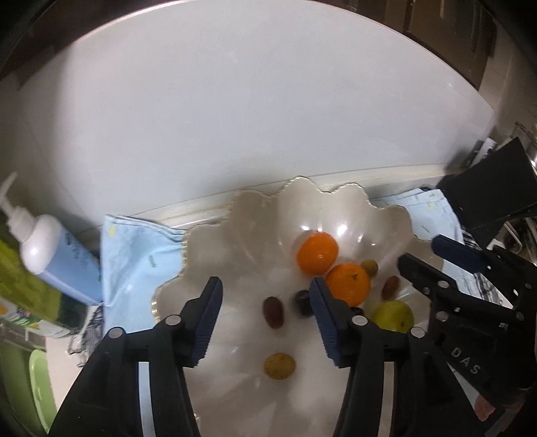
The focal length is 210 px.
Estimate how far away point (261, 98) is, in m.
0.14
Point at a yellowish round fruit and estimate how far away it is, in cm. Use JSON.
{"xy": [279, 365], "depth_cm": 14.6}
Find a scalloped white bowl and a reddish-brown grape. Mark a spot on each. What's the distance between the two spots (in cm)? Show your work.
Scalloped white bowl: at (208, 242), depth ≈ 17.9 cm
Reddish-brown grape: at (273, 312), depth ≈ 18.1 cm
Gap in the image plane ≈ 8.7 cm
Depth gap = 18.1 − 17.9 = 0.2 cm
Straight-line distance = √(gap in the image plane² + depth gap²) = √(8.7² + 0.2²) = 8.7 cm
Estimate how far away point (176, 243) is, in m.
0.21
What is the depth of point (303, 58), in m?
0.12
